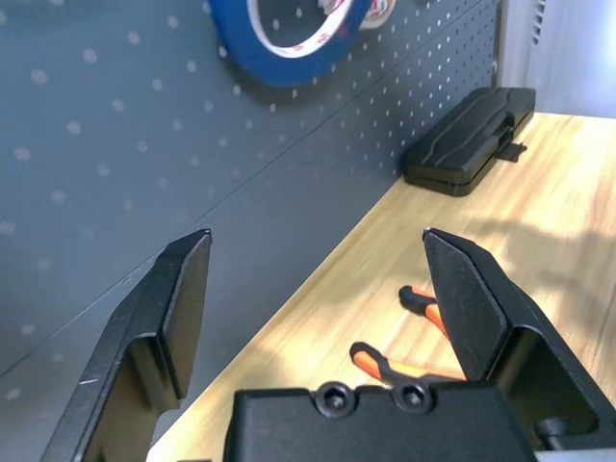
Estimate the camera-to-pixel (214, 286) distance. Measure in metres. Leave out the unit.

0.282

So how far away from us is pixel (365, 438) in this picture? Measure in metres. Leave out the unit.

0.056

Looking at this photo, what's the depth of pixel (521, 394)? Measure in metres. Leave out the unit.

0.085

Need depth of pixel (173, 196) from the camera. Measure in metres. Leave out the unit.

0.242

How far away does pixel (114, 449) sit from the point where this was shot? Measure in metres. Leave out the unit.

0.067

